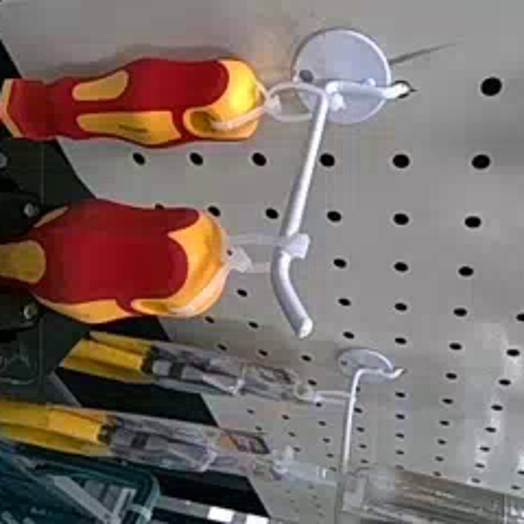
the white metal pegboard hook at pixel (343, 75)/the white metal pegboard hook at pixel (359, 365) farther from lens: white metal pegboard hook at pixel (359, 365)
